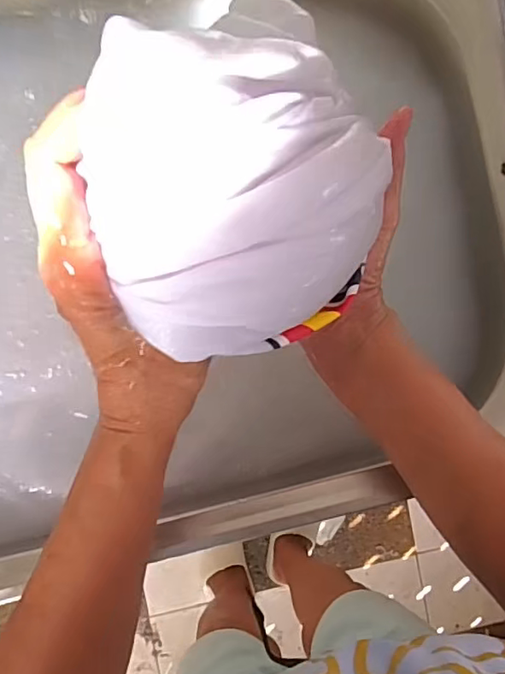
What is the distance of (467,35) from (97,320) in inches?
13.36

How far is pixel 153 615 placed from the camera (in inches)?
44.95

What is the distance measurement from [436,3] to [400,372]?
262 mm

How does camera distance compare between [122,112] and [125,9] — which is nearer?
[122,112]

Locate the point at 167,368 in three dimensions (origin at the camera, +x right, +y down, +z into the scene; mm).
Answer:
(-34, 14, 229)

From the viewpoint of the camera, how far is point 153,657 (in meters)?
1.126

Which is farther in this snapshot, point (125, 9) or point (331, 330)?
point (125, 9)

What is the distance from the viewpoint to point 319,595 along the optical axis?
879 mm

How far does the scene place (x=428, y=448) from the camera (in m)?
0.317

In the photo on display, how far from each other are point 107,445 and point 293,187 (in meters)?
0.133

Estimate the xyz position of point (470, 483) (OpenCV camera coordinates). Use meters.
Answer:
(0.125, 0.084, 0.305)

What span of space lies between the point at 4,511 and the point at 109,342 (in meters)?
0.225

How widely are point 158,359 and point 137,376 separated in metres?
0.012

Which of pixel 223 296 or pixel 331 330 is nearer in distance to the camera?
pixel 223 296

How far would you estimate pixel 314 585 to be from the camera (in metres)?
0.900

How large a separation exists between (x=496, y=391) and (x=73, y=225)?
31.4cm

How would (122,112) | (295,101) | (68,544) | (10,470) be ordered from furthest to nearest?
(10,470), (68,544), (295,101), (122,112)

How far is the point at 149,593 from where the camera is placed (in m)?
1.145

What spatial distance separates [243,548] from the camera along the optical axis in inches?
45.55

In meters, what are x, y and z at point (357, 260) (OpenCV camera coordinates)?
(0.051, -0.035, 0.271)

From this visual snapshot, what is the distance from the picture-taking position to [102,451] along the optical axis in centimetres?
24.6

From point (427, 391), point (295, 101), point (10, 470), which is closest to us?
point (295, 101)

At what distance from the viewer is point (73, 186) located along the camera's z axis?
0.689 ft
